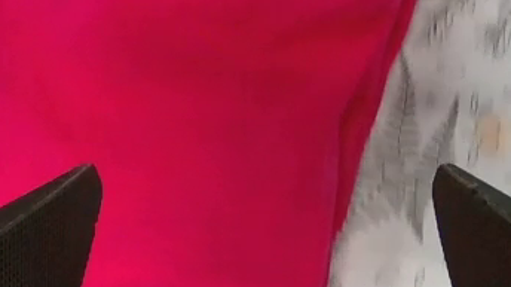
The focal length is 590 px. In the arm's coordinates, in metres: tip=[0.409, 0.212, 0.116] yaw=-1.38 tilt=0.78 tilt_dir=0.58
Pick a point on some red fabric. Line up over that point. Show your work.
Red fabric: pixel (192, 36)
Spot straight below the gripper: (342, 118)
Offset right in the image ≈ -0.059 m
Offset up in the image ≈ 0.031 m
Image right, in the arm's axes = (cos(yaw), sin(yaw)) = (cos(-1.38), sin(-1.38)) = (0.190, -0.982)
Image up, in the arm's axes = (-sin(yaw), cos(yaw)) = (0.982, 0.190)
Move = offset right * image right + offset up * image up = -0.059 * (0.190, -0.982) + 0.031 * (0.982, 0.190) = (0.019, 0.064) m
New position = tip + move = (0.409, 0.212) + (0.019, 0.064) = (0.428, 0.276) m
Distance to move = sqrt(0.019^2 + 0.064^2) = 0.067 m
Already lined up (within 0.02 m)? 0.067 >= 0.02, so no
